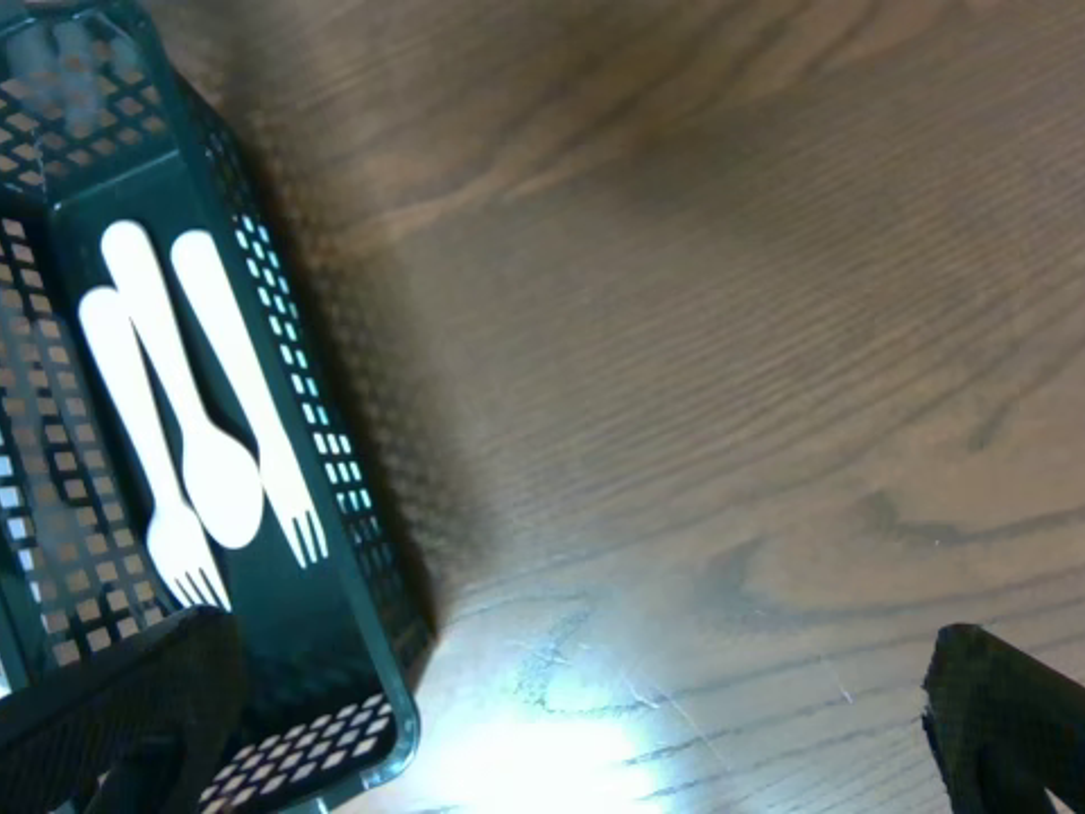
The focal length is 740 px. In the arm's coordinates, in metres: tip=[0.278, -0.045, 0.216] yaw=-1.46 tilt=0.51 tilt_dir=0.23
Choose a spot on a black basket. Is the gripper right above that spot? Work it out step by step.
Black basket: at (39, 132)
Spot straight below the gripper: (615, 522)
Offset right in the image ≈ -0.237 m
Offset up in the image ≈ 0.161 m
Image right, in the arm's axes = (cos(yaw), sin(yaw)) = (cos(-1.46), sin(-1.46)) = (0.111, -0.994)
Image up, in the arm's axes = (-sin(yaw), cos(yaw)) = (0.994, 0.111)
Move = offset right × image right + offset up × image up = -0.237 × (0.111, -0.994) + 0.161 × (0.994, 0.111) = (0.134, 0.253) m
Goal = tip + move = (0.278, -0.045) + (0.134, 0.253) = (0.412, 0.208) m
Length of the move = √(0.134² + 0.253²) = 0.286 m
Lined up (within 0.02 m)? 0.286 ≥ 0.02, so no
